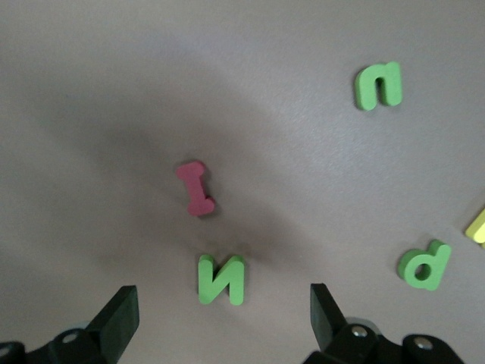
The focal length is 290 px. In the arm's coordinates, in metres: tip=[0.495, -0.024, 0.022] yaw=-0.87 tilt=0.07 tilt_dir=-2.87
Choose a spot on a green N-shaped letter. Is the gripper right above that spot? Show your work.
Green N-shaped letter: pixel (229, 276)
Going straight down, the gripper lands at: (227, 270)
Gap right in the picture ≈ 0.002 m
Gap up in the picture ≈ -0.004 m
Picture right, in the arm's axes = (cos(yaw), sin(yaw)) = (cos(-0.87), sin(-0.87)) = (0.645, -0.764)
Picture up, in the arm's axes = (-sin(yaw), cos(yaw)) = (0.764, 0.645)
Move = gap right * picture right + gap up * picture up = 0.002 * (0.645, -0.764) + (-0.004) * (0.764, 0.645) = (-0.002, -0.004) m
Goal = tip + move = (0.495, -0.024) + (-0.002, -0.004) = (0.493, -0.028) m
Distance to move = sqrt((-0.002)^2 + (-0.004)^2) = 0.004 m
Lined up (within 0.02 m)? 0.004 < 0.02, so yes
